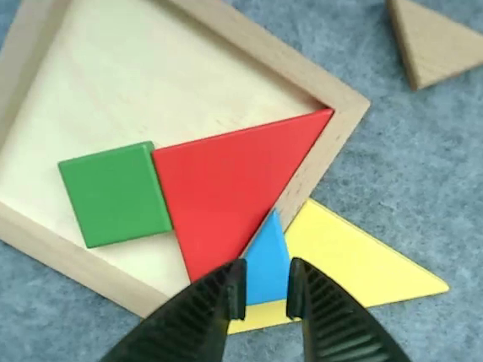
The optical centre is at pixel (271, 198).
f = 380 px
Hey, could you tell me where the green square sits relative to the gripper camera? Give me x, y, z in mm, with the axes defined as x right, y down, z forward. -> (-59, -5, 142)
